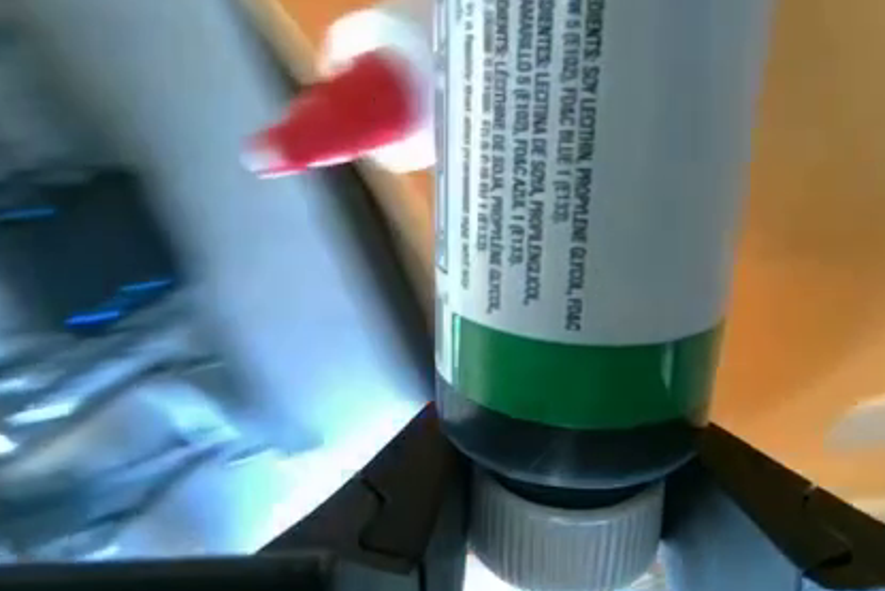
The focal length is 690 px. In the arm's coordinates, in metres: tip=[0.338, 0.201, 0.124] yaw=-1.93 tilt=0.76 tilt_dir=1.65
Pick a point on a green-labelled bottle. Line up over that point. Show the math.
Green-labelled bottle: pixel (600, 158)
Where the gripper would land: (827, 201)
Gap right in the picture ≈ 0.007 m, after correcting for the viewing angle (in raw pixels, the point is left of the landing spot)
Gap up in the picture ≈ 0.053 m
Picture right, in the arm's axes = (cos(yaw), sin(yaw)) = (cos(-1.93), sin(-1.93)) = (-0.352, -0.936)
Picture up, in the arm's axes = (-sin(yaw), cos(yaw)) = (0.936, -0.352)
Move = gap right × picture right + gap up × picture up = 0.007 × (-0.352, -0.936) + 0.053 × (0.936, -0.352) = (0.047, -0.025) m
New position = tip + move = (0.338, 0.201) + (0.047, -0.025) = (0.385, 0.176) m
Length of the move = √(0.047² + (-0.025)²) = 0.053 m
Lined up before moving (within 0.02 m)? 0.053 ≥ 0.02, so no
